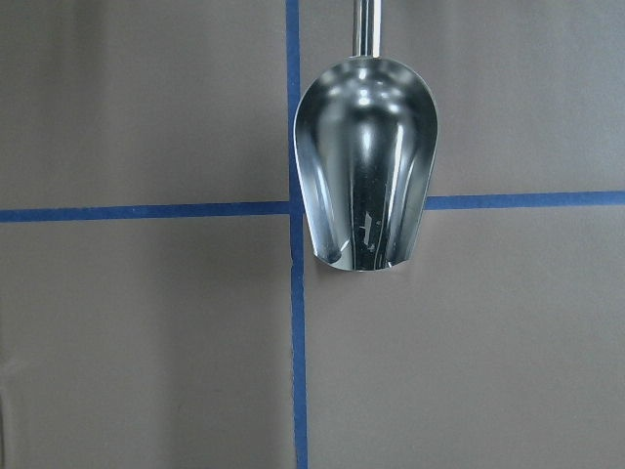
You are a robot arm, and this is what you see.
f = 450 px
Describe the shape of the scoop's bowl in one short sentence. The bowl is a curved, open trough with a rounded back that narrows toward a flat front edge.
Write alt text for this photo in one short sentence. A shiny metal scoop over a grey surface marked with crossing blue lines.
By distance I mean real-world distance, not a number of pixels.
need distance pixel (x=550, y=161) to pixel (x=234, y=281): 254mm
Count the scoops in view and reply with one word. One
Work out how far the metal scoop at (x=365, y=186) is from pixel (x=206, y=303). 151mm
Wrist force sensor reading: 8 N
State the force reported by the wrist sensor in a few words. 8 N
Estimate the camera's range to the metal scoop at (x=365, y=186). 315mm
